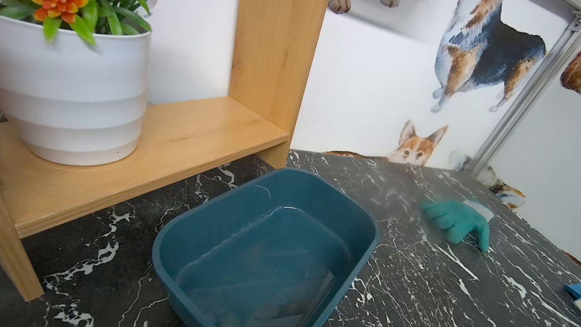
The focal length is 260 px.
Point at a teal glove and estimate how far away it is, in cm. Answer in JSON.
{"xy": [454, 216], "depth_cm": 51.8}
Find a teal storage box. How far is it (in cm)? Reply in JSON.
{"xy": [260, 259], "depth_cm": 32.2}
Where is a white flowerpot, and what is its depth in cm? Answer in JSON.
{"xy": [66, 88], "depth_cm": 19.7}
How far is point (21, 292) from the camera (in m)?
0.22
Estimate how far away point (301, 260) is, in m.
0.34
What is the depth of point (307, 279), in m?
0.32
